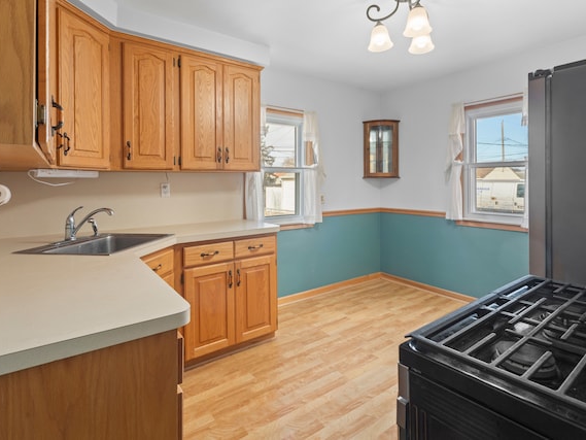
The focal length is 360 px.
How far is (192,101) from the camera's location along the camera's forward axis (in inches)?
106

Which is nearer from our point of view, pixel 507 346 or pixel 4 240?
pixel 507 346

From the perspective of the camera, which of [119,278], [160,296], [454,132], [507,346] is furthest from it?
[454,132]

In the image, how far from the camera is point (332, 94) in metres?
4.14

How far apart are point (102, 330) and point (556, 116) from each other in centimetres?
166

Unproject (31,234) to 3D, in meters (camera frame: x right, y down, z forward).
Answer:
(-1.74, 0.10, 2.39)

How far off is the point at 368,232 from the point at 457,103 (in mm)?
1796

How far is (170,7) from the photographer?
2410 millimetres

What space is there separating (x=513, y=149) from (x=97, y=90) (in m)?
3.55

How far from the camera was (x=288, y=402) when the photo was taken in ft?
6.79

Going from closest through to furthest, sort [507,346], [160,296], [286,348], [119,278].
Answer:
[507,346], [160,296], [119,278], [286,348]

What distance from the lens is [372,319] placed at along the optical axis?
332 cm

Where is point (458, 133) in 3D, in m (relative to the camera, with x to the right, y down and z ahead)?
(1.73, -0.90, 3.71)

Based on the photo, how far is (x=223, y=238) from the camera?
253 centimetres

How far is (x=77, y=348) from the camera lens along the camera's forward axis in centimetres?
80

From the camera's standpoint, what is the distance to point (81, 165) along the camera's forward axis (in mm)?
2174

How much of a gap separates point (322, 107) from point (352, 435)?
3281 millimetres

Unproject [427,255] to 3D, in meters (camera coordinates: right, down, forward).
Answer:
(1.58, 0.41, 4.17)

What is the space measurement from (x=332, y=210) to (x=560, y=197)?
117 inches

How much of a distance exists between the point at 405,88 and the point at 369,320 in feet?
9.18

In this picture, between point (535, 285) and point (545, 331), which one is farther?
point (535, 285)

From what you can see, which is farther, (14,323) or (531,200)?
(531,200)

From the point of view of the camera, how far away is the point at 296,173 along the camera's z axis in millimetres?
3939
